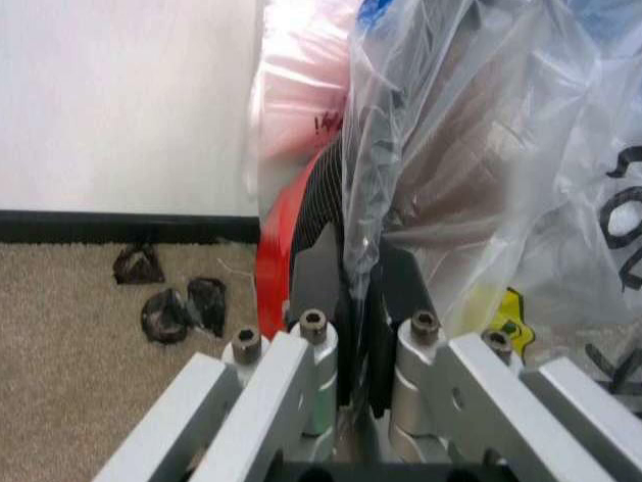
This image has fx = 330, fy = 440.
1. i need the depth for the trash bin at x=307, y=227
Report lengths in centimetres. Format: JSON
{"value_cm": 14.1}
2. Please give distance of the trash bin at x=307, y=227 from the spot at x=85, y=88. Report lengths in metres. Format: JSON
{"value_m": 0.303}
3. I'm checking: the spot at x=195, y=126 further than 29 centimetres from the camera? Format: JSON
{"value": true}
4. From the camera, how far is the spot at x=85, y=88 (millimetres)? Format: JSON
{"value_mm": 317}
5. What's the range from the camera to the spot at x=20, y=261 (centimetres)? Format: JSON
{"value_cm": 43.4}
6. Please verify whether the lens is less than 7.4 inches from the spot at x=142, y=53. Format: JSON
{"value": false}
